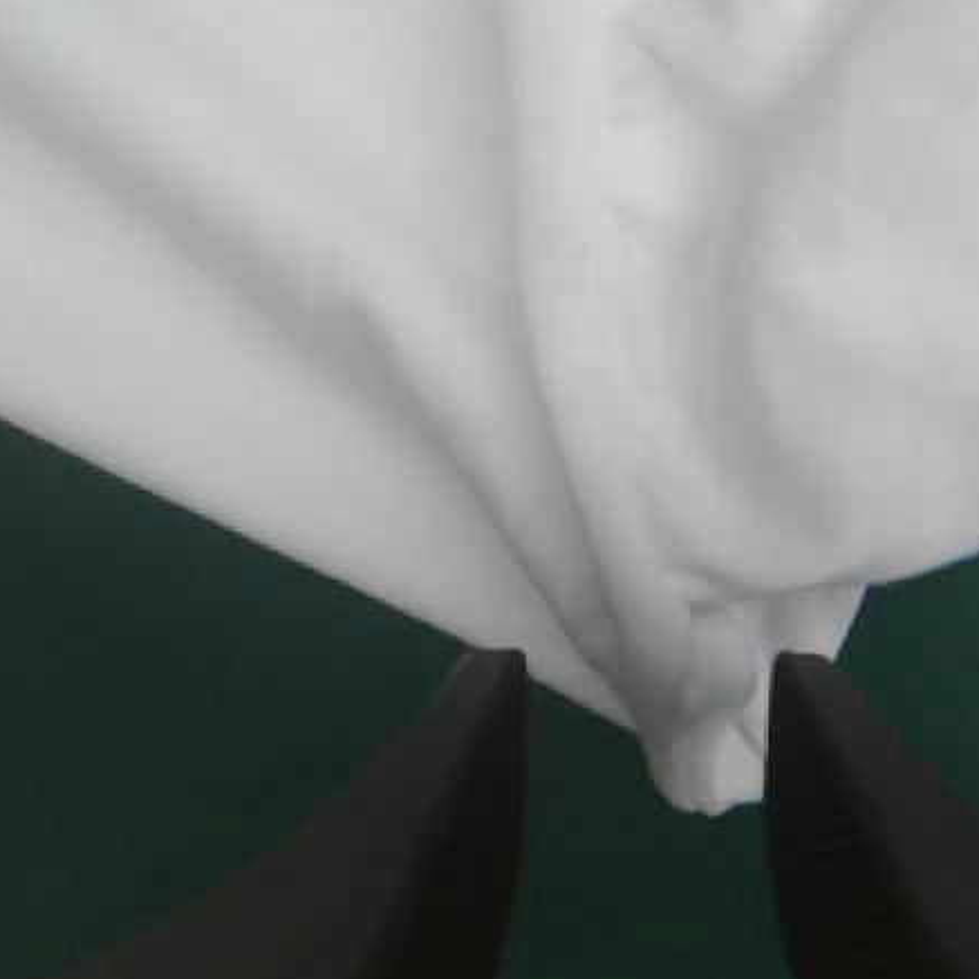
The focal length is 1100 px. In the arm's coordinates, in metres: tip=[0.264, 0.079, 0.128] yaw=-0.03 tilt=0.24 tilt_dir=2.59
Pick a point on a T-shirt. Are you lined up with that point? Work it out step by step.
T-shirt: pixel (706, 774)
Spot straight below the gripper: (707, 581)
Offset right in the image: about 0.001 m
Offset up in the image: about -0.035 m
Image right, in the arm's axes = (cos(yaw), sin(yaw)) = (cos(-0.03), sin(-0.03)) = (1.000, -0.030)
Image up, in the arm's axes = (-sin(yaw), cos(yaw)) = (0.030, 1.000)
Move = offset right * image right + offset up * image up = 0.001 * (1.000, -0.030) + (-0.035) * (0.030, 1.000) = (0.000, -0.035) m
New position = tip + move = (0.264, 0.079) + (0.000, -0.035) = (0.264, 0.044) m
Length of the move = sqrt(0.000^2 + (-0.035)^2) = 0.035 m
Lined up (within 0.02 m)? 0.035 >= 0.02, so no
